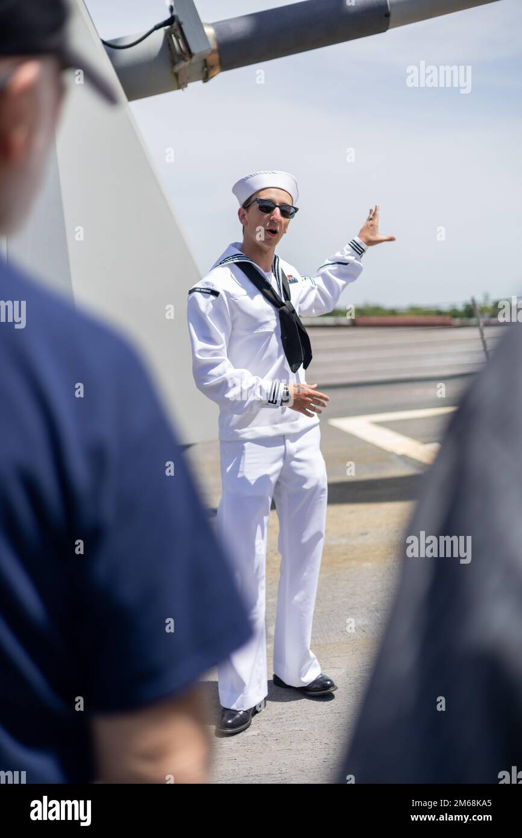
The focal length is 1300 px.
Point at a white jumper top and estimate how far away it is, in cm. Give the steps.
Location: (255, 339)
Opposite edges: (219, 436), (356, 236)
Apparent span = sqrt((356 - 219)^2 + (436 - 236)^2) = 242 px
Real span: about 77.6 cm
Depth = focal length * real span / apparent span = 1300 * 77.6 / 242 = 416.9 cm
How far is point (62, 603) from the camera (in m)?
2.142
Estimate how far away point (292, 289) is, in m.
4.369
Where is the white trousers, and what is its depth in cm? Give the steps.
Location: (295, 547)
Opposite edges: (257, 703), (277, 436)
Apparent span = sqrt((277 - 257)^2 + (703 - 436)^2) = 268 px
Real span: about 86.7 cm
Depth = focal length * real span / apparent span = 1300 * 86.7 / 268 = 420.6 cm
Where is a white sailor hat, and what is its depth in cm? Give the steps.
Location: (264, 184)
Opposite edges: (232, 187), (296, 182)
Apparent span = sqrt((296 - 232)^2 + (187 - 182)^2) = 64 px
Real span: about 21.3 cm
Depth = focal length * real span / apparent span = 1300 * 21.3 / 64 = 432.7 cm
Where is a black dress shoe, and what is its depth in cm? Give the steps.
Location: (311, 687)
Opposite edges: (274, 683), (336, 687)
Apparent span = sqrt((336 - 274)^2 + (687 - 683)^2) = 62 px
Real span: about 20.9 cm
Depth = focal length * real span / apparent span = 1300 * 20.9 / 62 = 438.2 cm
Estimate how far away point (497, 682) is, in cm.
192.2
